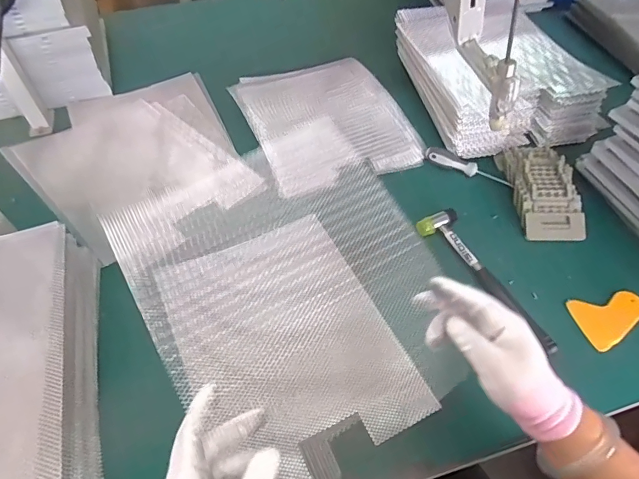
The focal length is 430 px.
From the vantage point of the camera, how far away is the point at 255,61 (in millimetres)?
1149

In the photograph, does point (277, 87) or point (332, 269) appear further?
point (277, 87)

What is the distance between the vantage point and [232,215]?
675 mm

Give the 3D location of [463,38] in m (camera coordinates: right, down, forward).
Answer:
(0.106, -0.148, 0.312)

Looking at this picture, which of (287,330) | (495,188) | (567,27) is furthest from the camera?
(567,27)

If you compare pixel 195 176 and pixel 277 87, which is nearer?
pixel 195 176

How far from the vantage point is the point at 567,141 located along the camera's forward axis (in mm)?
742

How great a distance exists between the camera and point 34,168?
0.705 m

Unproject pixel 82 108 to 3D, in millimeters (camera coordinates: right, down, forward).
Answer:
(-458, -253, 826)

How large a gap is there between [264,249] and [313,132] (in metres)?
0.386

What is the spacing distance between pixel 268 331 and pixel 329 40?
3.196 feet

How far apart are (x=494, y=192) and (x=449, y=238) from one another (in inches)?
5.25

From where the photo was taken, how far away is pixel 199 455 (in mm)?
311

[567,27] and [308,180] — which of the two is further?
[567,27]

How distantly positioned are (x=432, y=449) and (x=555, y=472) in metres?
0.151

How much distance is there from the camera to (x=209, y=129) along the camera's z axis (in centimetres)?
78.2

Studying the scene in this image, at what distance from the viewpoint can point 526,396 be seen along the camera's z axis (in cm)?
37.0

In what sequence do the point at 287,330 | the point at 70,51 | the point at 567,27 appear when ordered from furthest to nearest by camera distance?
the point at 567,27 → the point at 70,51 → the point at 287,330

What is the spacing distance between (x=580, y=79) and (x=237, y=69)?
0.804 m

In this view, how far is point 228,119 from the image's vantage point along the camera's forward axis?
79.3cm

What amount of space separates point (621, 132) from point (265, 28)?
2.873ft

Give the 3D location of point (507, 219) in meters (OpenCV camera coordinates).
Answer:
(0.287, -0.030, 0.648)

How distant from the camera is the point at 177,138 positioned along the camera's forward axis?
771 millimetres
